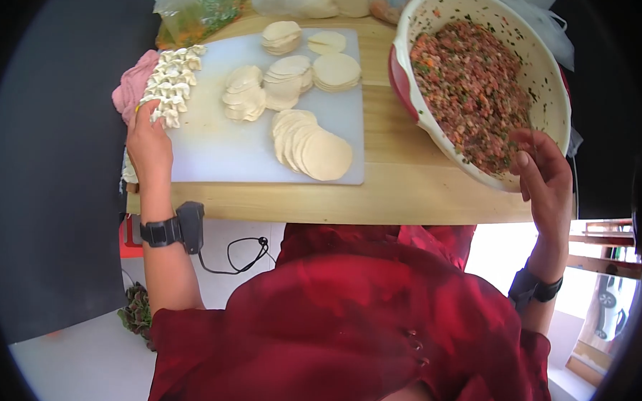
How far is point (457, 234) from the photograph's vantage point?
0.472 metres

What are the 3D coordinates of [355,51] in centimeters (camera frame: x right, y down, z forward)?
(6.3, -26.2, 31.9)

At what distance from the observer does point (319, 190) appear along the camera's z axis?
31.3cm

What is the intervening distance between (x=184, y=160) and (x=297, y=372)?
1.155 ft

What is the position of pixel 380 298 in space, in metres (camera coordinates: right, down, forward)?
(0.057, 0.092, 0.188)

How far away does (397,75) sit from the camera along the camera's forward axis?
8.18 inches

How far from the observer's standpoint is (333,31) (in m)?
0.325

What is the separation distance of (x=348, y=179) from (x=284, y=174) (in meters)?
0.092

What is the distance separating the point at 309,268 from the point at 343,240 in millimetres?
163

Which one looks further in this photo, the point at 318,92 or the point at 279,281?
the point at 318,92

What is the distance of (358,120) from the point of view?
0.310 metres

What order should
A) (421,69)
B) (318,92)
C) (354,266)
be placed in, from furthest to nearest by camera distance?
(318,92) → (421,69) → (354,266)

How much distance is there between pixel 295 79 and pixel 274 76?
0.034 m

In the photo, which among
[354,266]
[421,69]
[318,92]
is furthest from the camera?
[318,92]

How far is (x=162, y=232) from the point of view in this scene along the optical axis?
23.5 cm

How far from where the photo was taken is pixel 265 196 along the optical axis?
1.051ft

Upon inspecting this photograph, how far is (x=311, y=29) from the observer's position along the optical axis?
1.065 feet

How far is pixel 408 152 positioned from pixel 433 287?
0.683 feet

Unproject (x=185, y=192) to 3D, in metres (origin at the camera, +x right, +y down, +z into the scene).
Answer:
(-0.236, -0.014, 0.334)

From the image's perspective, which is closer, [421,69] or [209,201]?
[421,69]

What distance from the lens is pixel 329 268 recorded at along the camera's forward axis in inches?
7.94

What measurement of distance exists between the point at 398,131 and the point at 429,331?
0.276 metres
